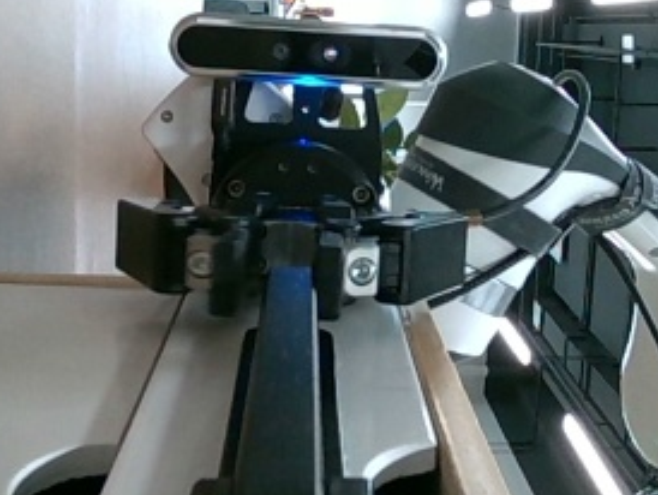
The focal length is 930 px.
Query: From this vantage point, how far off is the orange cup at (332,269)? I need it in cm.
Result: orange cup not found
